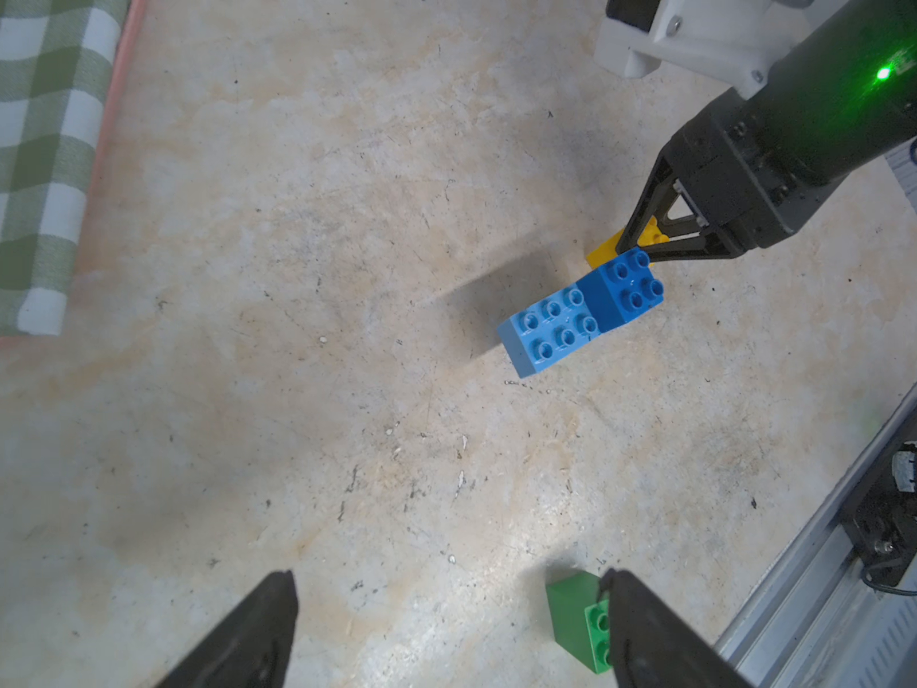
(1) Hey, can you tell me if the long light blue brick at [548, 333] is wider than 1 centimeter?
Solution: yes
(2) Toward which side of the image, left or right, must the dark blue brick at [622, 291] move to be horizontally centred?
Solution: left
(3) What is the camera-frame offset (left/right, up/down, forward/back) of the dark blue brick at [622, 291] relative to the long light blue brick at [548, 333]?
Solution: right by 3.9 centimeters, then up by 2.1 centimeters, then back by 0.1 centimeters
